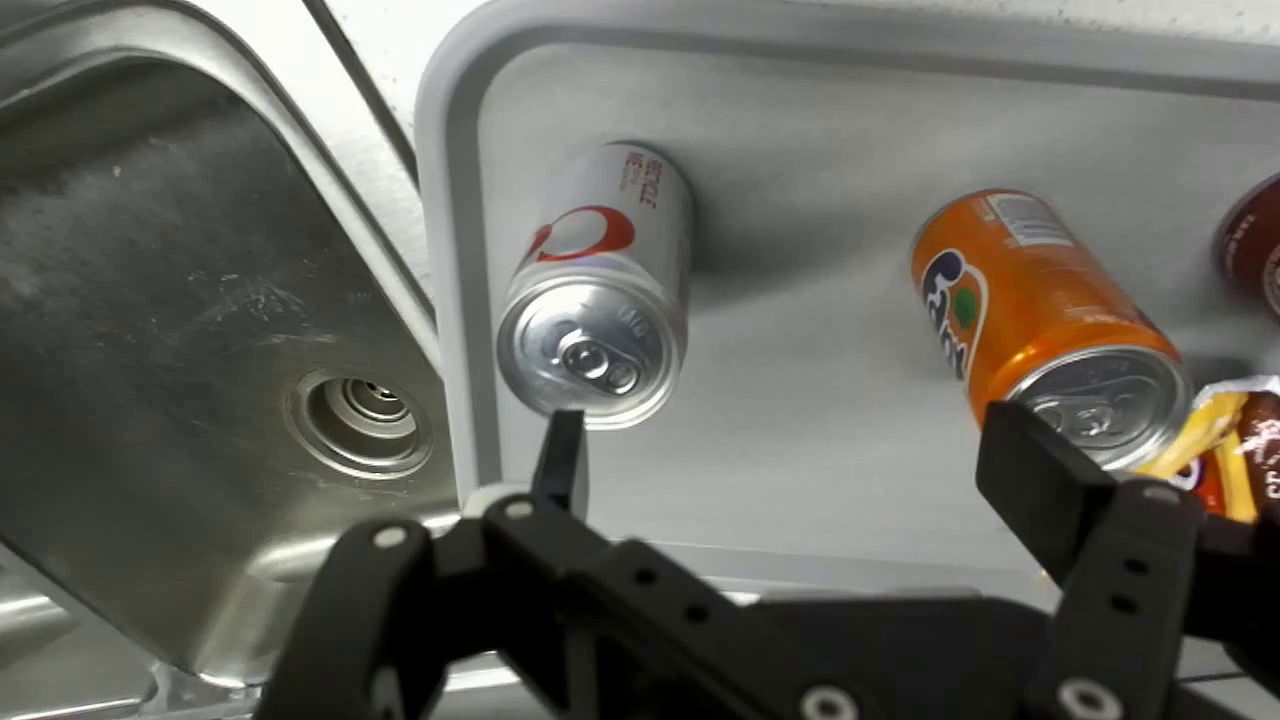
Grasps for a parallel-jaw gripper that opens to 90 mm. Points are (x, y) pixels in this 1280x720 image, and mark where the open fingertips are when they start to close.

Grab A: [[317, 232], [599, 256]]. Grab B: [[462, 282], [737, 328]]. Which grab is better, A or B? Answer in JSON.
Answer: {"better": "B", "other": "finger_hits_object"}

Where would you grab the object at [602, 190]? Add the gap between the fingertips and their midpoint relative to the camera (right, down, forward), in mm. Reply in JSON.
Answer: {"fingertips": [[481, 269], [720, 332]], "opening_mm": 77, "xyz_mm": [-13, -19, 228]}

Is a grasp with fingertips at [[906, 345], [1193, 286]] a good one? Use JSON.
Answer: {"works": true}

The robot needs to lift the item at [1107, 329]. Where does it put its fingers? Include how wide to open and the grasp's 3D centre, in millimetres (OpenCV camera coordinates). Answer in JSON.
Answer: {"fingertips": [[1016, 405], [1118, 250]], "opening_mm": 60, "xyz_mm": [132, -8, 231]}

